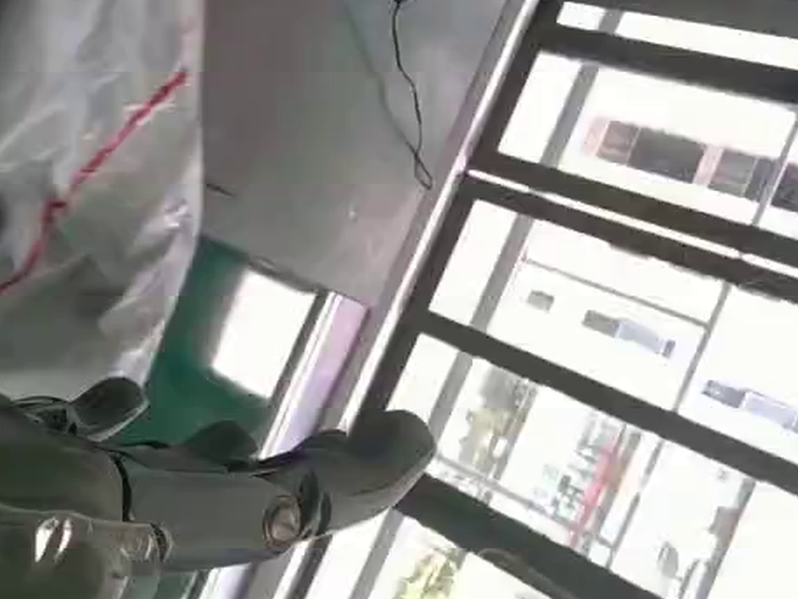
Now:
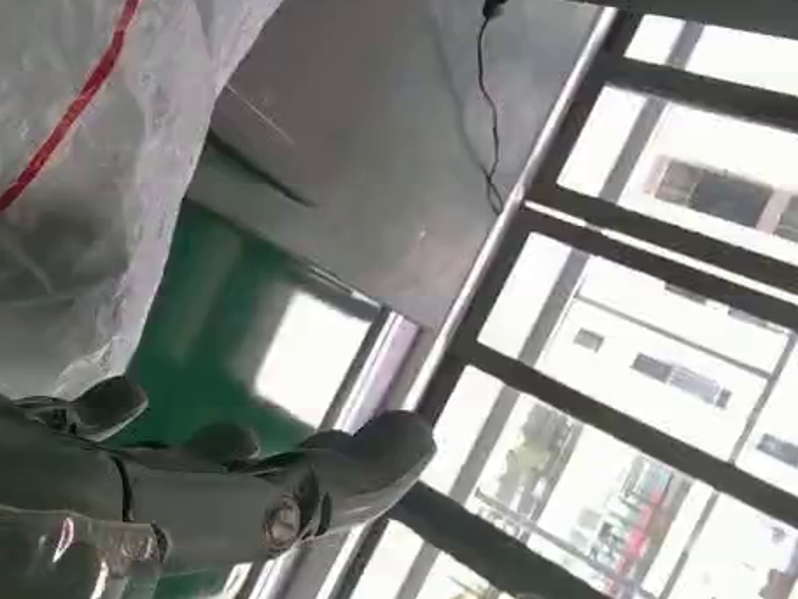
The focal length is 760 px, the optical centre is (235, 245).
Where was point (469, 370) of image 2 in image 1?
[423, 338]
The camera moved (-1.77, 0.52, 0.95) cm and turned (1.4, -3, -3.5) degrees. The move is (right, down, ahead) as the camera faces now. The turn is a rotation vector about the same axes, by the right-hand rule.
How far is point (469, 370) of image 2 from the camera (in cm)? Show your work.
Same point in image 1: (423, 338)
Lens distortion: small
Without the rotation = (423, 338) rotated by (-1.4, 3, 3.5) degrees = (460, 371)
Parallax in x = 460 - 469 = -9 px, too small to triangulate
Depth by eye ≈ 214.5 cm
